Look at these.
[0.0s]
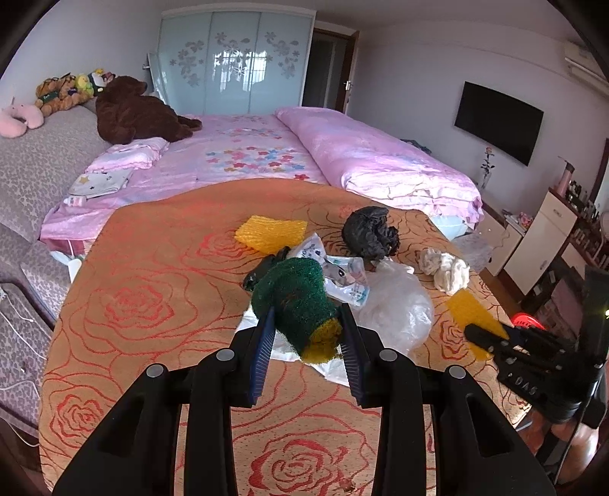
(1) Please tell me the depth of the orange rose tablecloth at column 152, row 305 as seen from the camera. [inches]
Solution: 7.7 in
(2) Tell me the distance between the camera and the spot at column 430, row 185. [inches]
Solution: 30.7 in
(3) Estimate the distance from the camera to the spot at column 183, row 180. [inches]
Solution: 28.3 in
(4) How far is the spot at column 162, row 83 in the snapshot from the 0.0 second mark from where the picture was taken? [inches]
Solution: 87.1 in
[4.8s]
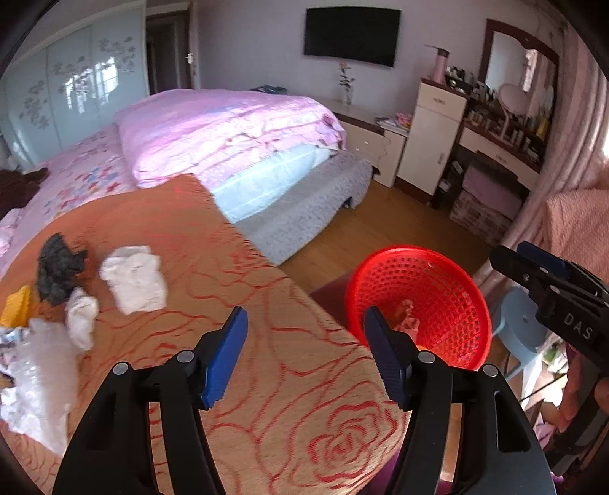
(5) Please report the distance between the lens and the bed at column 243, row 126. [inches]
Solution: 25.3 in
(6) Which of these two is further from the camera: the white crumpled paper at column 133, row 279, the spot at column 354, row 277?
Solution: the spot at column 354, row 277
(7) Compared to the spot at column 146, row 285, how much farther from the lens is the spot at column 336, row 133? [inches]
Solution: 32.9 in
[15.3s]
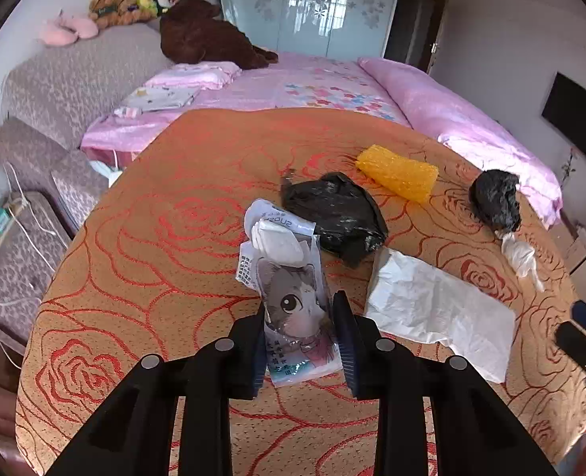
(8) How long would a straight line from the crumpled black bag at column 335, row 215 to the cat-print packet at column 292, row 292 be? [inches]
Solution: 2.0 in
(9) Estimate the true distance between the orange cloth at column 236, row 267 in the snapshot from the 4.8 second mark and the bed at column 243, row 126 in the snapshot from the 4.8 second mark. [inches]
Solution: 24.0 in
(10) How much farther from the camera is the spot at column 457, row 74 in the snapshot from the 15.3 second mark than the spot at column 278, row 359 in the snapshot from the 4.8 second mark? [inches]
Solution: 82.8 in
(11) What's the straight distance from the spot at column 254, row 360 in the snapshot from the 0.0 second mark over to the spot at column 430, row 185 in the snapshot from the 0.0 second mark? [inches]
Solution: 36.0 in
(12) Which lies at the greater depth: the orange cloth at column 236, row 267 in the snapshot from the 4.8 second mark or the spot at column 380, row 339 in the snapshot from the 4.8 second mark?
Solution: the orange cloth at column 236, row 267 in the snapshot from the 4.8 second mark
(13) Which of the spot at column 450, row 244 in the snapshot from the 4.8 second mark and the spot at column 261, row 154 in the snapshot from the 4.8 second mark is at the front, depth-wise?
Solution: the spot at column 261, row 154 in the snapshot from the 4.8 second mark
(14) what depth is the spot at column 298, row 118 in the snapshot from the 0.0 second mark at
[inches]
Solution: 52.2 in
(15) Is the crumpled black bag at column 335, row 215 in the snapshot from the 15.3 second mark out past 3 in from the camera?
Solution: yes
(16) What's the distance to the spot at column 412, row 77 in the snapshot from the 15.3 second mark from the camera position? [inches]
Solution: 39.2 in
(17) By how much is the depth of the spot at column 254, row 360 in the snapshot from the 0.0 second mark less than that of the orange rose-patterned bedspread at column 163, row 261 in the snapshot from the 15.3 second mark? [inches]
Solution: 2.6 in
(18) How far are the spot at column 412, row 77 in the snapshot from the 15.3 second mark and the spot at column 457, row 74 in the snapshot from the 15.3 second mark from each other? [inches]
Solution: 98.6 in
